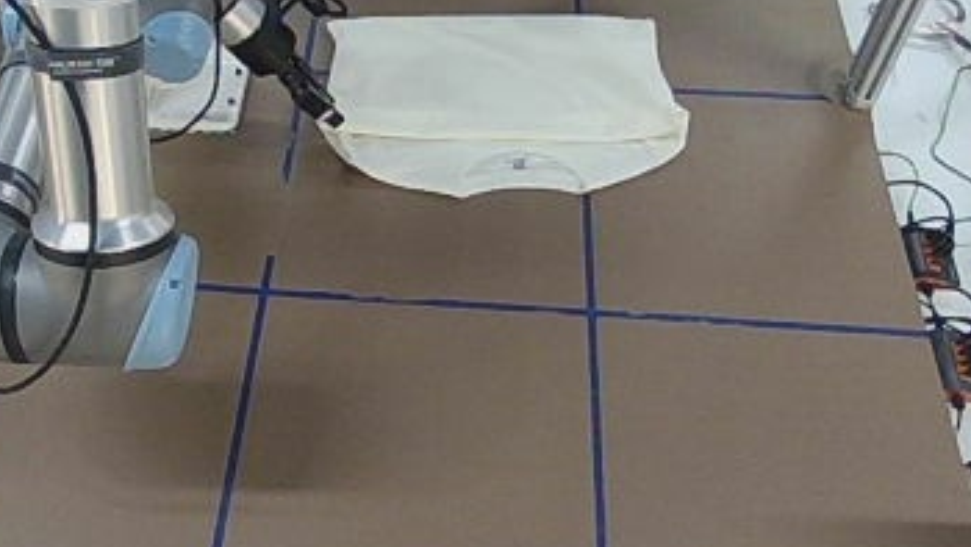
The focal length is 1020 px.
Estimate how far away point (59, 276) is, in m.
0.82
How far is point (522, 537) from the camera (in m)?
1.07
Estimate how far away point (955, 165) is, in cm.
151.8
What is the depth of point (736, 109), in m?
1.44
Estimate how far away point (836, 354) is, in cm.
120.3
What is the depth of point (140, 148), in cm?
80.9
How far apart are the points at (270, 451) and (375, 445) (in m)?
0.12
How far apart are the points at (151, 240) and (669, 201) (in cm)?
76.0
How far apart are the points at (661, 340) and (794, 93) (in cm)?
49.3
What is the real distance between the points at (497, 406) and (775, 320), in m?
0.36
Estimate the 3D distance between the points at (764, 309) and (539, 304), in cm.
27.3
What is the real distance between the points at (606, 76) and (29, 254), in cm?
90.0
